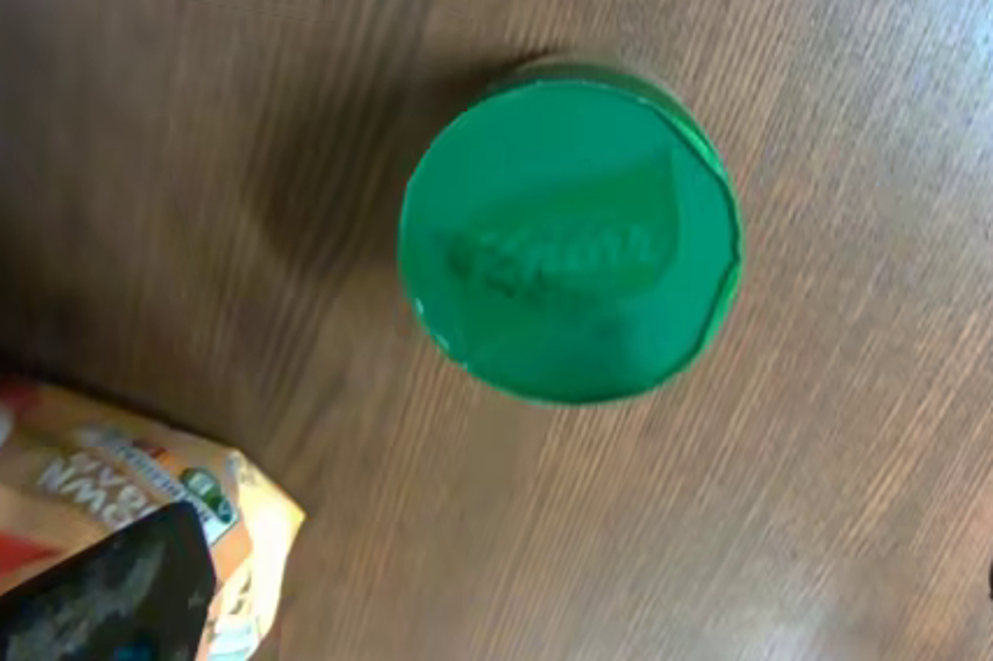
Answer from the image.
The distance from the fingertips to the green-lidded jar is 0.065 m.
